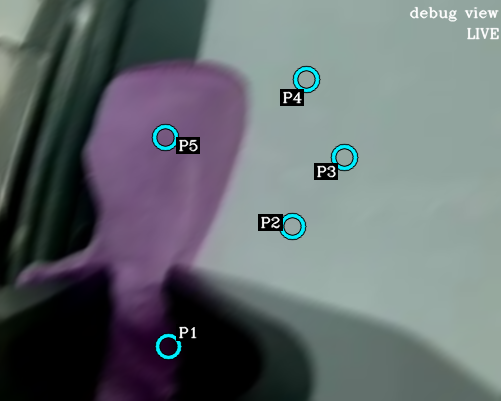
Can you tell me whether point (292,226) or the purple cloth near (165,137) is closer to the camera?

purple cloth near (165,137)

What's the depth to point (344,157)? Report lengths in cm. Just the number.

12.2

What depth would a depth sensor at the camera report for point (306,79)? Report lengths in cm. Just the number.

13.3

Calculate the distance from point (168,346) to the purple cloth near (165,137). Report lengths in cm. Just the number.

8.3

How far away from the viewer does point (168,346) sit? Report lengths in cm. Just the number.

10.2

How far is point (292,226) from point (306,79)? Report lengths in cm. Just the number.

7.2

